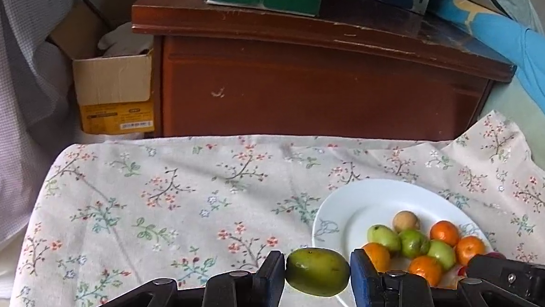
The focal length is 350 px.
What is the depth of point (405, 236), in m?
0.318
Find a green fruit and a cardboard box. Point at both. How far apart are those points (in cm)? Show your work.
Green fruit: at (317, 271), depth ≈ 13.6 cm
Cardboard box: at (114, 85), depth ≈ 42.9 cm
Gap in the image plane ≈ 34.0 cm
Depth gap = 42.9 - 13.6 = 29.3 cm
Straight-line distance = √(gap in the image plane² + depth gap²) = √(34.0² + 29.3²) = 44.9 cm
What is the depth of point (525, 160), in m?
0.400
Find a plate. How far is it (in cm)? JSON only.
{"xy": [366, 198], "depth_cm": 37.6}
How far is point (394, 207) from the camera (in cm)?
38.3
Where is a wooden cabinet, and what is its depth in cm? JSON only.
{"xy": [320, 76], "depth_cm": 38.3}
